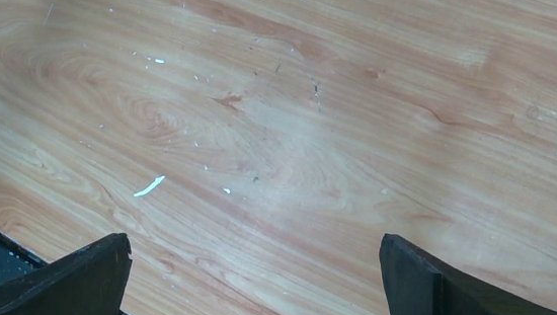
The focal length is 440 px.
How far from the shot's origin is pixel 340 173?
1.054 feet

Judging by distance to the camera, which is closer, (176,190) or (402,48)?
(402,48)

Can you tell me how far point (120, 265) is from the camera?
0.450 feet

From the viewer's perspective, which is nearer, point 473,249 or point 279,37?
point 473,249

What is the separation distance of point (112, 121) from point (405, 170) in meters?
0.25

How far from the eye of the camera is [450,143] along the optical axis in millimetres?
301

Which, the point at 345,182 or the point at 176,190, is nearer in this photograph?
the point at 345,182

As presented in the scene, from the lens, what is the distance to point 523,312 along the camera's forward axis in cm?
7.9

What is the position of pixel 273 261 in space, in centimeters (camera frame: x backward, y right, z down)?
(-33.1, -0.4, 8.1)

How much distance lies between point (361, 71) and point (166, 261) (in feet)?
0.71

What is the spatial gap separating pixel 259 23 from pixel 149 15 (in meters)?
0.10

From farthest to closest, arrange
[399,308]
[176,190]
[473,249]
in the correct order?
[176,190]
[473,249]
[399,308]

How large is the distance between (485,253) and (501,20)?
15.6cm

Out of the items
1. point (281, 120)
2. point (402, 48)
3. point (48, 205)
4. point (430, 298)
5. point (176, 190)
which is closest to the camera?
point (430, 298)

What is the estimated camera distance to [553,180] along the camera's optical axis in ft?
0.92

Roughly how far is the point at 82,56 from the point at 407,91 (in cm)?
28.5

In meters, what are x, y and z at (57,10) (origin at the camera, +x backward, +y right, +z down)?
(-0.407, -0.206, -0.136)

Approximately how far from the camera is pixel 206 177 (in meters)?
0.35

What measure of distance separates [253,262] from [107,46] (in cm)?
23.0

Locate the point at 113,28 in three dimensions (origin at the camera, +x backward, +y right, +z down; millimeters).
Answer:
(-388, -145, -113)

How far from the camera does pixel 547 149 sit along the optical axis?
0.28 meters

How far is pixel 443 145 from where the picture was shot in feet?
0.99

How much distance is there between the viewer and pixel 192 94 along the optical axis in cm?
36.1
